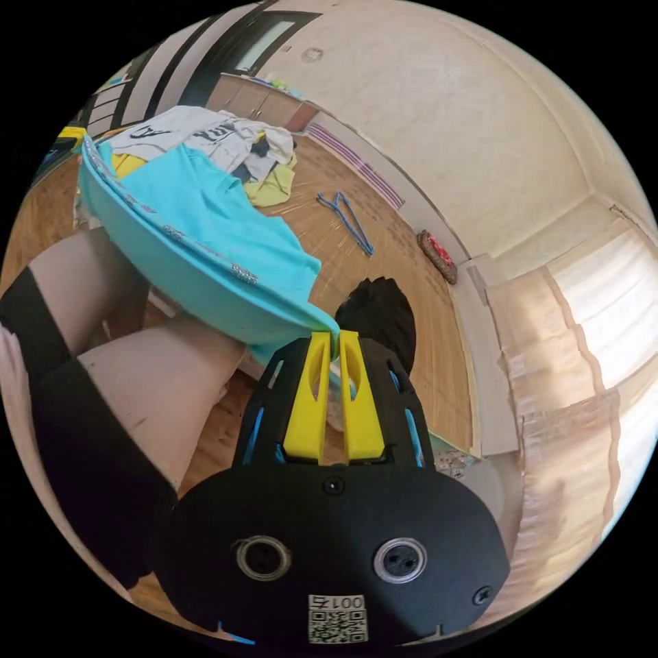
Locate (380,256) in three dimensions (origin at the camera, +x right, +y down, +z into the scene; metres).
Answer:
(0.226, -0.358, 0.823)

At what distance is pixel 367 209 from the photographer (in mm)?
1078

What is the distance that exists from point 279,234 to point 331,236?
251 mm

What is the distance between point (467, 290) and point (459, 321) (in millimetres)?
493

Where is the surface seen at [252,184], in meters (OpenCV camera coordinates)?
(-0.228, -0.438, 0.434)

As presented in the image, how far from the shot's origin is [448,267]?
167.0 cm

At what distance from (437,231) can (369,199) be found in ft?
3.248

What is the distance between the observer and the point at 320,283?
0.472 m

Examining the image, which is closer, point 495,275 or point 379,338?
point 379,338

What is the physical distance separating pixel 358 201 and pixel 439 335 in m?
0.937

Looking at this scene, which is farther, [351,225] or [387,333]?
[351,225]

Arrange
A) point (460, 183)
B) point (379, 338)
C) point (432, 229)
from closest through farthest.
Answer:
point (379, 338), point (460, 183), point (432, 229)

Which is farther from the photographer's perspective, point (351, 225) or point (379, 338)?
point (351, 225)

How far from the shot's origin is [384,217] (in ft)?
4.073

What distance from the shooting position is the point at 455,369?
2.917 feet

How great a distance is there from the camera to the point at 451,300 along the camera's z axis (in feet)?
4.825

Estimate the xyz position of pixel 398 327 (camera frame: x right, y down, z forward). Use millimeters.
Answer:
(176, -18, 480)

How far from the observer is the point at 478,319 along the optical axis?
1318mm

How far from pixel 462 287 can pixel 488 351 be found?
2.746ft

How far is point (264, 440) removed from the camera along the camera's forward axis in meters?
0.060

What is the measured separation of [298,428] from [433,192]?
2.255 metres

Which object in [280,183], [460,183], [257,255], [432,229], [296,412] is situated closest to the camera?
[296,412]

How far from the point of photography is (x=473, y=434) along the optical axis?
764mm
